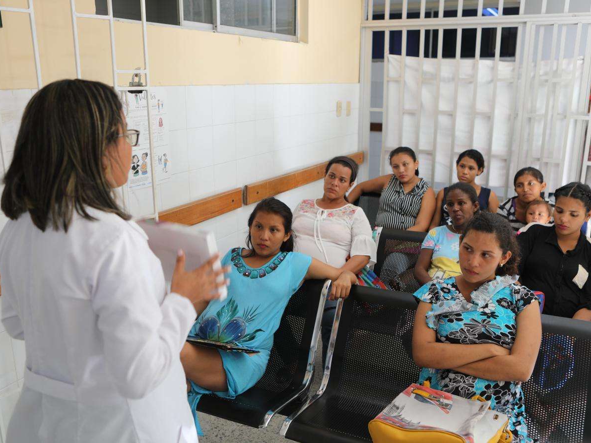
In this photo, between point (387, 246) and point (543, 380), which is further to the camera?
point (387, 246)

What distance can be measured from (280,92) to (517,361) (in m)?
2.89

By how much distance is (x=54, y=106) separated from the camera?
3.32 ft

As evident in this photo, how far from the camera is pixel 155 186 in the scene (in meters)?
2.60

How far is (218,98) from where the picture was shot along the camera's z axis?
3.44 m

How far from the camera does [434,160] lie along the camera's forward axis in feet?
17.4

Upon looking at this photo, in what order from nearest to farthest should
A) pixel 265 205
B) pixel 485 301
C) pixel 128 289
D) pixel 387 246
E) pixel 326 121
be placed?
pixel 128 289
pixel 485 301
pixel 265 205
pixel 387 246
pixel 326 121

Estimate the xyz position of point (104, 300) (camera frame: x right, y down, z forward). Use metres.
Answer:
(-0.35, 0.15, 1.01)

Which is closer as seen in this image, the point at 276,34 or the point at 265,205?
the point at 265,205

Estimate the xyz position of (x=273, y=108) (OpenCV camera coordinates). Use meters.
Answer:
(-0.16, -0.84, 4.08)

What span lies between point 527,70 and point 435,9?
8.79ft

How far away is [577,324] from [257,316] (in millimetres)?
1151

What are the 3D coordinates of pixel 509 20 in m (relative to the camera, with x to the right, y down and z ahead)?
(1.85, -1.74, 4.70)

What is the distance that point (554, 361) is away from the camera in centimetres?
188

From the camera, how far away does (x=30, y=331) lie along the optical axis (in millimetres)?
1124

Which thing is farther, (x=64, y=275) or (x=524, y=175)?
(x=524, y=175)

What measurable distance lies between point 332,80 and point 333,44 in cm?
31

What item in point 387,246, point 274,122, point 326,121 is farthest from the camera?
point 326,121

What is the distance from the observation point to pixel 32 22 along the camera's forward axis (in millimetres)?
2035

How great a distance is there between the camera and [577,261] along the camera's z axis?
250cm

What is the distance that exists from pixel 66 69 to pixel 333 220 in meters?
1.58

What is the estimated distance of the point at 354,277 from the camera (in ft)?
7.39

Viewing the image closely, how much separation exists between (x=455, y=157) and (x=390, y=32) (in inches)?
70.0
